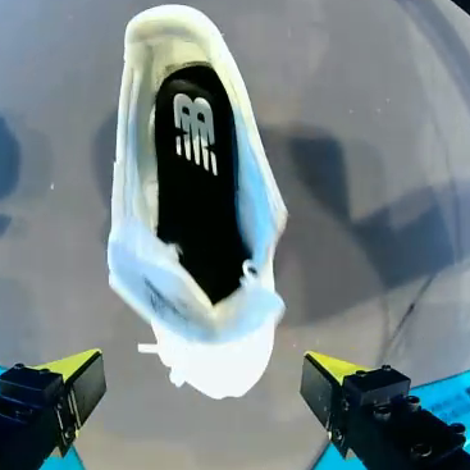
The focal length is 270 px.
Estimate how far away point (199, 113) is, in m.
0.166
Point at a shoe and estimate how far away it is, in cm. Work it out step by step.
Location: (132, 185)
Edge pixels: (111, 199), (284, 204)
Apparent size = √((284 − 111)² + (204 − 199)²) = 173 px
Physical size ≈ 8.6 cm
Distance = focal length × physical size ÷ apparent size = 270 × 8.6 ÷ 173 = 13.4 cm
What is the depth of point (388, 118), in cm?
19.9
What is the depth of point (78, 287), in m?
0.247
